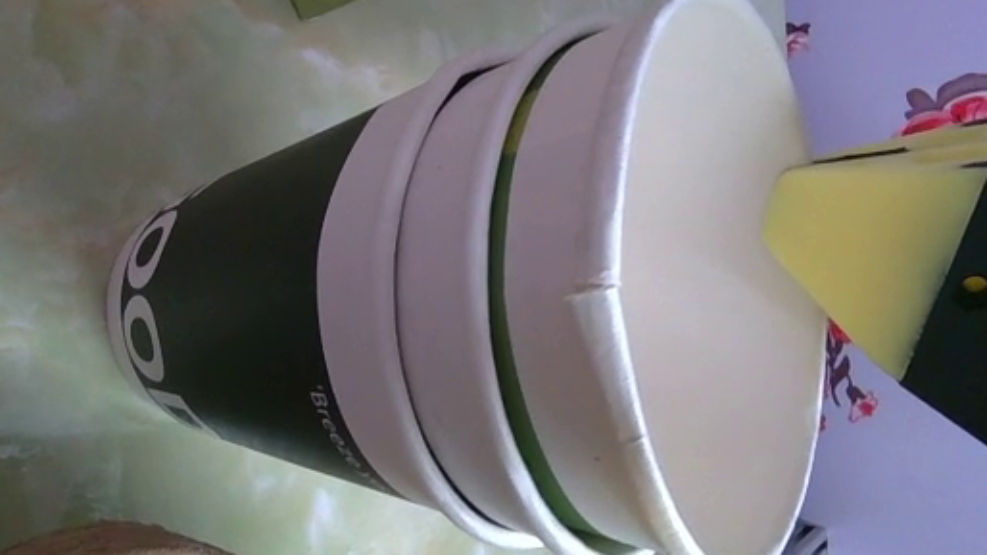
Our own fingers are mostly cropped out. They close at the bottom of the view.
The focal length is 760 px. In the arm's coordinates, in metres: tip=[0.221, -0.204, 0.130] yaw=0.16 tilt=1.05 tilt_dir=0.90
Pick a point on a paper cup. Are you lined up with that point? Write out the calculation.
Paper cup: at (252, 296)
Spot straight below the gripper: (34, 482)
Offset right in the image ≈ -0.002 m
Offset up in the image ≈ 0.035 m
Image right, in the arm's axes = (cos(yaw), sin(yaw)) = (cos(0.16), sin(0.16)) = (0.987, 0.159)
Image up, in the arm's axes = (-sin(yaw), cos(yaw)) = (-0.159, 0.987)
Move = offset right * image right + offset up * image up = -0.002 * (0.987, 0.159) + 0.035 * (-0.159, 0.987) = (-0.008, 0.034) m
Goal = tip + move = (0.221, -0.204) + (-0.008, 0.034) = (0.213, -0.170) m
Distance to move = sqrt((-0.008)^2 + 0.034^2) = 0.035 m
Lined up (within 0.02 m)? 0.035 >= 0.02, so no
